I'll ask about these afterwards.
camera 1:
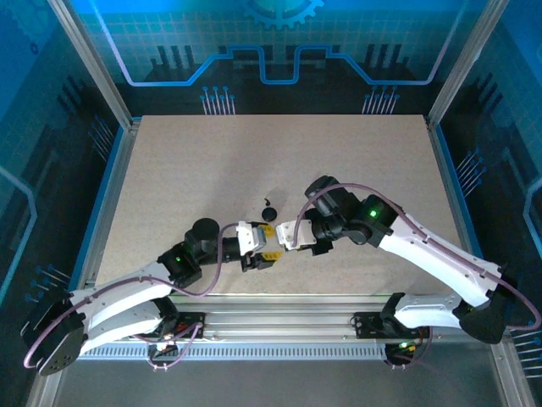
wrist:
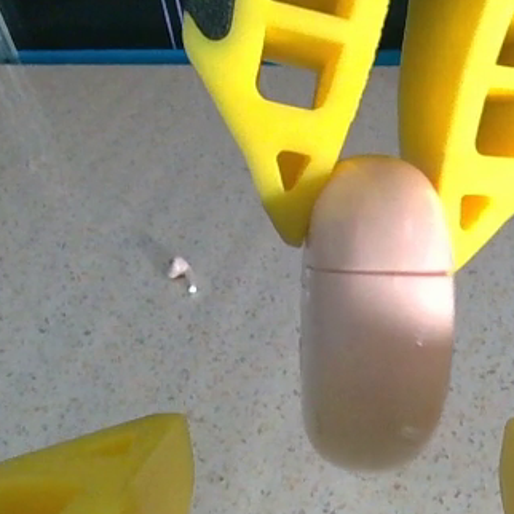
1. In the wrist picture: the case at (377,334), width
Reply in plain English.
The real-world width of the case at (377,334) is close to 2.0 cm.
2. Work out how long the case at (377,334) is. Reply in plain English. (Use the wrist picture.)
Tip to tip, the case at (377,334) measures about 4.3 cm.
